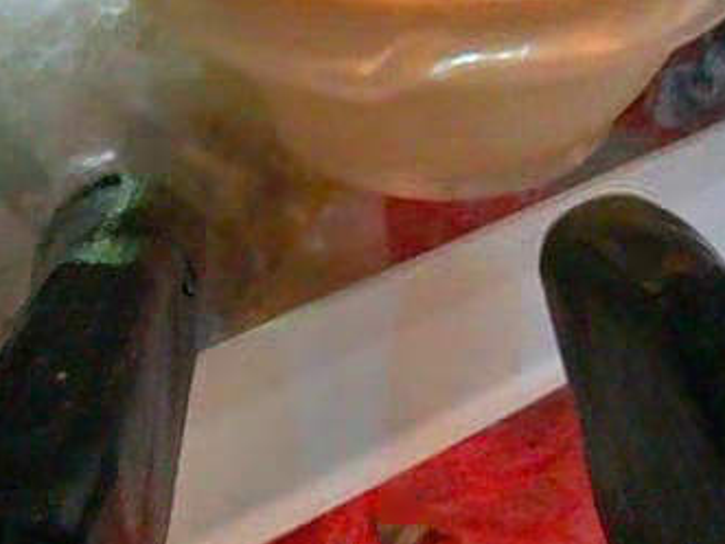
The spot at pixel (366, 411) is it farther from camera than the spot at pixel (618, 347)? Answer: Yep.
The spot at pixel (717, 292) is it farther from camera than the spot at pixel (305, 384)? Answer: Nope.
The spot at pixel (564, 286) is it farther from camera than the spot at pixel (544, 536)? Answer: Nope.
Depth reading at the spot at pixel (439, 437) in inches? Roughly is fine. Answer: 5 inches.
